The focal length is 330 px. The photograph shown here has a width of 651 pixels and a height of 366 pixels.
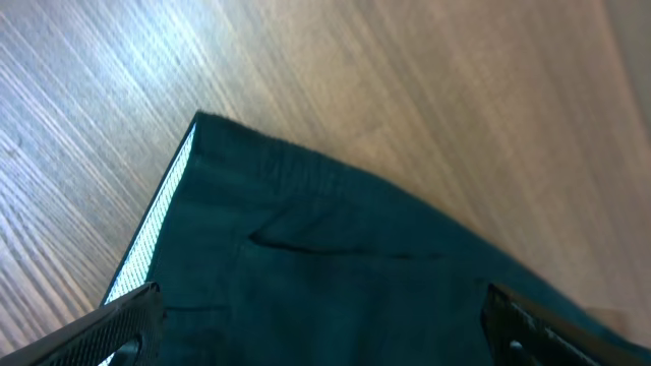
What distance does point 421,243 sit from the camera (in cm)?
26.4

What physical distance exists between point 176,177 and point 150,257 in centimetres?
5.1

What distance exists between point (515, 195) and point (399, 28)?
180 millimetres

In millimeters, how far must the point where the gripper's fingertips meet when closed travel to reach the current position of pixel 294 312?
152

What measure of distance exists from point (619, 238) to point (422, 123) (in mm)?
275

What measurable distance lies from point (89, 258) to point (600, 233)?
1.475ft

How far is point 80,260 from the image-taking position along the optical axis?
0.620 feet

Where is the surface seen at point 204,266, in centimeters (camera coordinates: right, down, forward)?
(-7.8, 5.3, 21.2)

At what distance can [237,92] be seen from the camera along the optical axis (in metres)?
0.215

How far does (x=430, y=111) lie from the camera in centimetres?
26.6

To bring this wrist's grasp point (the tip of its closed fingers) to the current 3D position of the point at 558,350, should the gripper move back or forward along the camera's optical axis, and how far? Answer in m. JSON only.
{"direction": "back", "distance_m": 0.030}

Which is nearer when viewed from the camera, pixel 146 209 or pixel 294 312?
pixel 146 209

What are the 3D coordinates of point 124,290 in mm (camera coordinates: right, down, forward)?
(-120, 63, 195)

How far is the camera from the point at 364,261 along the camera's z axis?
0.252m

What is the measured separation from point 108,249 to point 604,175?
44.6 centimetres

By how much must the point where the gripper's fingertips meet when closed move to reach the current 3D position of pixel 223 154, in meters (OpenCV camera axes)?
(-0.064, -0.052, 0.112)

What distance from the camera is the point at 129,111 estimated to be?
19.5 cm

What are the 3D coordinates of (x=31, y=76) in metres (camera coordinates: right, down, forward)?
(-0.161, -0.059, 0.179)

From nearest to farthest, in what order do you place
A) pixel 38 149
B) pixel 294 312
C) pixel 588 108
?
pixel 38 149 → pixel 294 312 → pixel 588 108

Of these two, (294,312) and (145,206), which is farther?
(294,312)

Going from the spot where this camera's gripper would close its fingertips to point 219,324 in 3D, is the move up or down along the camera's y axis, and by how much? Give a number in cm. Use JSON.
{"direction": "down", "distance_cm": 5.9}

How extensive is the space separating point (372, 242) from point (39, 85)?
0.229 m

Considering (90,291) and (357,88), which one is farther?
(357,88)

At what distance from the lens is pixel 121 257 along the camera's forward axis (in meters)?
0.196

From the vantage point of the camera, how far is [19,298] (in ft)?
0.592

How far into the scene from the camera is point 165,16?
0.200 metres

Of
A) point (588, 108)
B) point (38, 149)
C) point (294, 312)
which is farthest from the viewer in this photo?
point (588, 108)
